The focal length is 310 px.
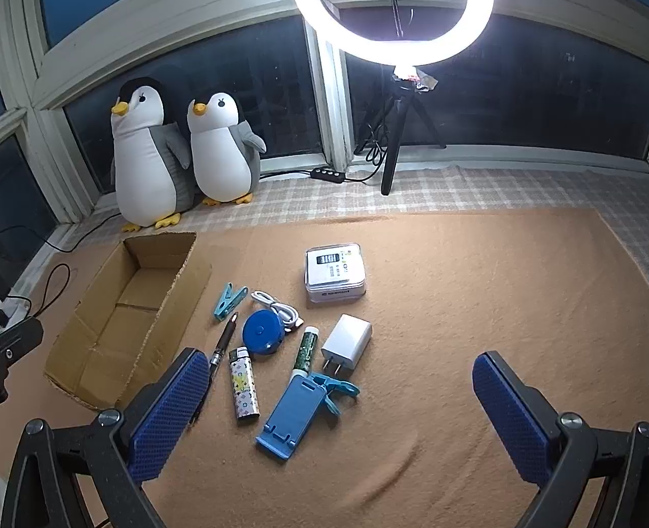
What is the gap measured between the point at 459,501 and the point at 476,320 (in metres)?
0.196

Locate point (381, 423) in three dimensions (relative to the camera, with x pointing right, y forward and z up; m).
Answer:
(0.051, 0.259, -0.146)

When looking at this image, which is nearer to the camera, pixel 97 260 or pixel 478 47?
pixel 478 47

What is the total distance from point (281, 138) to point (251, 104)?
0.097 metres

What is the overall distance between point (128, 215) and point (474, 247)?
24.93 inches

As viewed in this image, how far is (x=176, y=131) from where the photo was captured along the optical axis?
519mm

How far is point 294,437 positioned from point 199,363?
0.193m

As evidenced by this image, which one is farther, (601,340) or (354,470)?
(601,340)

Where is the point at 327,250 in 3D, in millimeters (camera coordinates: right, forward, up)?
(4, 399, 17)

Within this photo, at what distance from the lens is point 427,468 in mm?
220

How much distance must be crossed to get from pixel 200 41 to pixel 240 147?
24.4 centimetres

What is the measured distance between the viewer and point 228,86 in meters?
0.526

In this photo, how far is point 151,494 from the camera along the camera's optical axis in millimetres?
219

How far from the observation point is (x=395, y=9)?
315 millimetres

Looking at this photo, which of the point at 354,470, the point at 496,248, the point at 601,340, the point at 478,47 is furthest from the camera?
the point at 478,47

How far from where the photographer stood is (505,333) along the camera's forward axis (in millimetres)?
298

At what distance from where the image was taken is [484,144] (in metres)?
0.569

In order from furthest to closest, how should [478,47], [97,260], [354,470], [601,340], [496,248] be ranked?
1. [97,260]
2. [478,47]
3. [496,248]
4. [601,340]
5. [354,470]

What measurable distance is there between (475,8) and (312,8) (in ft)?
0.723

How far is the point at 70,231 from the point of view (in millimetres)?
652

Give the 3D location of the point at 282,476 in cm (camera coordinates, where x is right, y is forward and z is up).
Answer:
(-4.0, 23.4, -19.0)

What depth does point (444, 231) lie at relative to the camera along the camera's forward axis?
428 millimetres
